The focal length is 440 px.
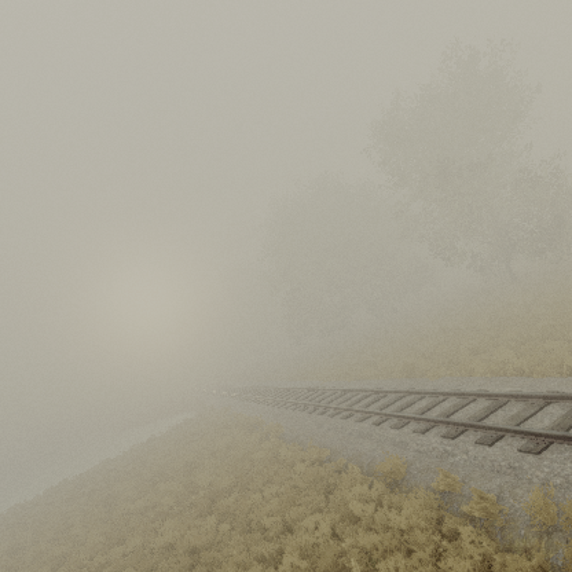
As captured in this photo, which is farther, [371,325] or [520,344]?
[371,325]

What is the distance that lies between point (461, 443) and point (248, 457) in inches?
400

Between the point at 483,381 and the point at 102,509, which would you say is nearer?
the point at 483,381

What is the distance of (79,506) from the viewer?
78.5 ft

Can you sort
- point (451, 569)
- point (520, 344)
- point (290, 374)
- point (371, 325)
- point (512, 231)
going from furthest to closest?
point (371, 325) → point (290, 374) → point (512, 231) → point (520, 344) → point (451, 569)

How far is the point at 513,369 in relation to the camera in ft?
44.3

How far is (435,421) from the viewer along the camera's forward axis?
37.0 feet

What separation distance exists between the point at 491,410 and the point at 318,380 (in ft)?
61.8

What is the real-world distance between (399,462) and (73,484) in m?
29.0

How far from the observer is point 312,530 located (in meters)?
9.61

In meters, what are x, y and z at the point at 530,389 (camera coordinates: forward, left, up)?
(10.84, -6.32, -2.71)

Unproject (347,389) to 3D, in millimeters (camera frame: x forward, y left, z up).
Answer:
(19674, -2844, -4787)

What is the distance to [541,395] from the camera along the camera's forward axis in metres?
9.68

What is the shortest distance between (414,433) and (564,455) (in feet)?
14.7

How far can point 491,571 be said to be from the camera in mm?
6366

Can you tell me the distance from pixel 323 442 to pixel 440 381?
190 inches

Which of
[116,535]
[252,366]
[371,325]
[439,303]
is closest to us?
[116,535]

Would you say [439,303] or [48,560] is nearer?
[48,560]

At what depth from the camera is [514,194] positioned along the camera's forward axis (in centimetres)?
2832

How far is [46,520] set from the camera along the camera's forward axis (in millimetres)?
23569
